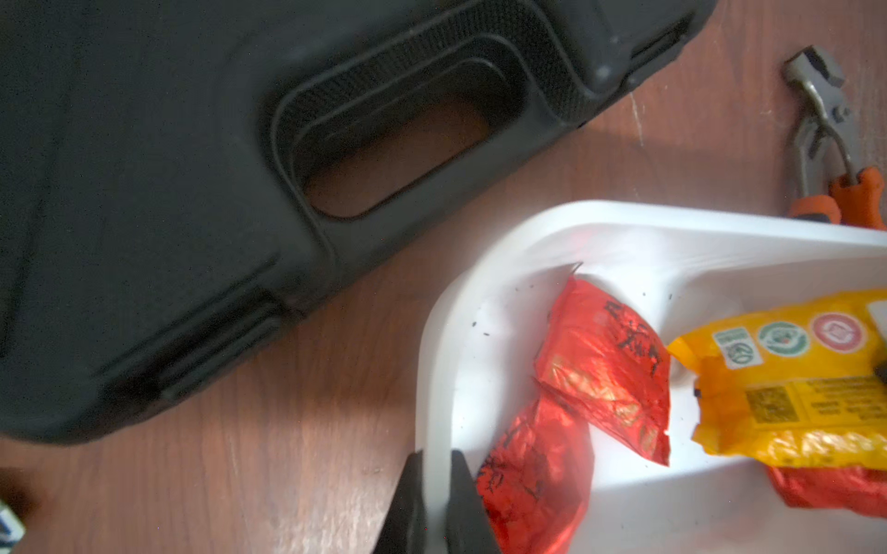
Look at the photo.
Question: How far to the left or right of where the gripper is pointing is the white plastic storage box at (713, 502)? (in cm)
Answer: Something like 16 cm to the right.

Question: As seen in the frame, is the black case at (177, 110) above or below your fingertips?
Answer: The black case at (177, 110) appears above the fingertips in the frame.

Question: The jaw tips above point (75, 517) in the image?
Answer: Yes.

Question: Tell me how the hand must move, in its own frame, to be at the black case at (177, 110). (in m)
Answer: Shift 0.06 m to the left, 0.09 m up and 0.01 m forward.

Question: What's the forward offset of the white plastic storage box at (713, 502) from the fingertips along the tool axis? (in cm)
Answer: About 4 cm, forward only.

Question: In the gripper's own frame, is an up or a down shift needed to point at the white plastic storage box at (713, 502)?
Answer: It's down.

